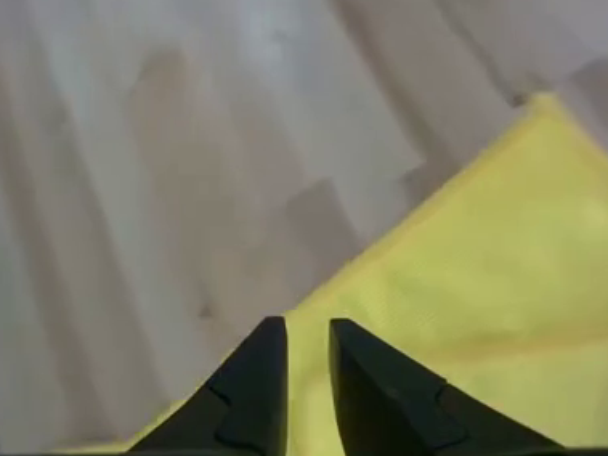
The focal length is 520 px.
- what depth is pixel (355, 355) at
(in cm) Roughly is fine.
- The camera is 9 cm from pixel (355, 355).
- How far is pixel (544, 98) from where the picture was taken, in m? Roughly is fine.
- Roughly 0.24 m from the viewpoint.
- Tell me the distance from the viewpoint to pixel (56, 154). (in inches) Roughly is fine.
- Approximately 13 in.
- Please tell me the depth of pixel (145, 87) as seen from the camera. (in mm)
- Around 321 mm.
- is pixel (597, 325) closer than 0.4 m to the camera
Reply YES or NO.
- YES
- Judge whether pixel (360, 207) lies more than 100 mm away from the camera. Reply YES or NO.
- YES
